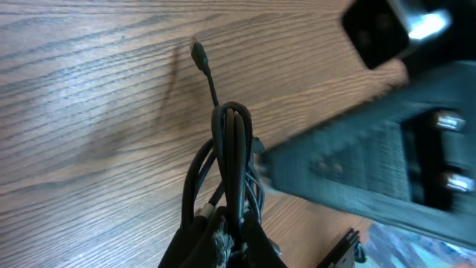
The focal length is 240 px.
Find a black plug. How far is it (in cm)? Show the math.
Location: (198, 55)
Edges: (191, 37), (207, 75)
Apparent size = √((207 - 191)² + (75 - 37)²) = 41 px
True size ≈ 4.5 cm
Distance from the camera = focal length × true size / apparent size = 240 × 4.5 / 41 = 26.3 cm
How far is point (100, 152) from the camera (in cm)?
22.4
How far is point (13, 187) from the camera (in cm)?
18.8
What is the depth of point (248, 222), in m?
0.08
